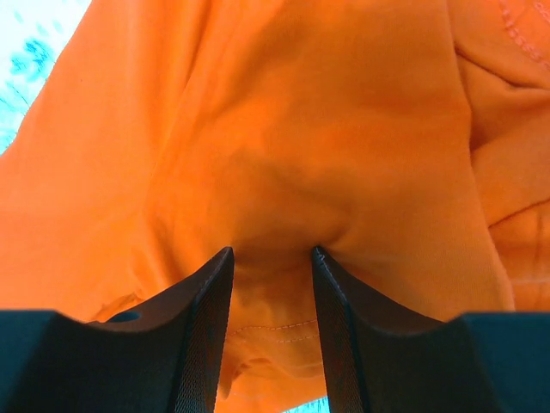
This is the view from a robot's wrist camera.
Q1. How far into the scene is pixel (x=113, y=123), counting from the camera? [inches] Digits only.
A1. 6.0

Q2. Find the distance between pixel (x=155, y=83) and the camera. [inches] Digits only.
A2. 5.5

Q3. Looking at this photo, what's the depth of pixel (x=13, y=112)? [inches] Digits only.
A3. 7.3

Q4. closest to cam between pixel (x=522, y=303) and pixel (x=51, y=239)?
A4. pixel (x=522, y=303)

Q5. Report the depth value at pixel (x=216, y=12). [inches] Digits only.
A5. 4.9

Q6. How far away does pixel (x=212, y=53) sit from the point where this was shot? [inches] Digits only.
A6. 5.0

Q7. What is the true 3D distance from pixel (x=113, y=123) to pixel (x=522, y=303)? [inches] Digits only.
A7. 7.2

